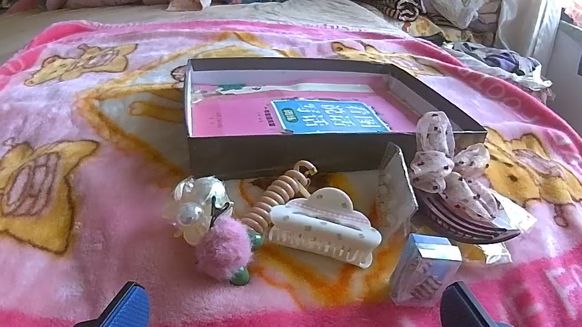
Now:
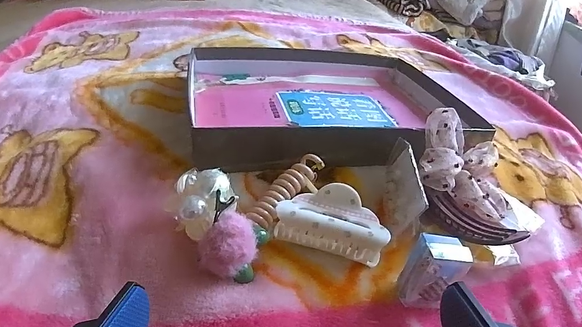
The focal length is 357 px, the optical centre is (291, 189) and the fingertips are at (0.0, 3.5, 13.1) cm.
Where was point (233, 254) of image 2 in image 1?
[229, 258]
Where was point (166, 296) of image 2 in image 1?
[165, 296]
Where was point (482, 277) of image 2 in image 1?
[475, 275]
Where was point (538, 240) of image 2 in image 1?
[531, 238]
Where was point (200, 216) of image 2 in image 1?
[197, 222]
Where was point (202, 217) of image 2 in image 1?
[199, 222]
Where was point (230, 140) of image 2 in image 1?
[226, 148]
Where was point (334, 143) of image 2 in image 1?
[328, 149]
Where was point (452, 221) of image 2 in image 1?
[443, 222]
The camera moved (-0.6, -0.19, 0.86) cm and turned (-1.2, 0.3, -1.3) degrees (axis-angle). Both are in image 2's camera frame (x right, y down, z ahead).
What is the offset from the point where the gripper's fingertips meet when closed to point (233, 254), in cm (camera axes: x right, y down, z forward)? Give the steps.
In image 1: (229, 258)
Lens distortion: small
Corrected for the turn = (229, 258) rotated by (1.2, -0.3, 1.3) degrees = (226, 249)
Parallax in x = 226 − 233 = -7 px, too small to triangulate
Estimated depth ≈ 19.6 cm
Right of the camera = (x − centre x) × depth ÷ focal length = (233 − 291) × 19.6 ÷ 357 = -3.2 cm
Down from the camera = (y − centre y) × depth ÷ focal length = (254 − 189) × 19.6 ÷ 357 = 3.6 cm
From the fingertips = (right, down, depth) − fingertips = (-3.2, 3.6, 19.6) − (0.0, 3.5, 13.1) = (-3.2, 0.1, 6.5) cm
Between the fingers? no
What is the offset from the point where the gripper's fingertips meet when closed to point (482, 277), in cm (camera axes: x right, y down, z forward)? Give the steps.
In image 1: (475, 275)
Lens distortion: too large to triangulate
Estimated depth ≈ 23.1 cm
Right of the camera ≈ 14.2 cm
Down from the camera ≈ 6.5 cm
From the fingertips = (right, down, depth) − fingertips = (14.2, 6.5, 23.1) − (0.0, 3.5, 13.1) = (14.2, 3.0, 10.0) cm
Between the fingers? no
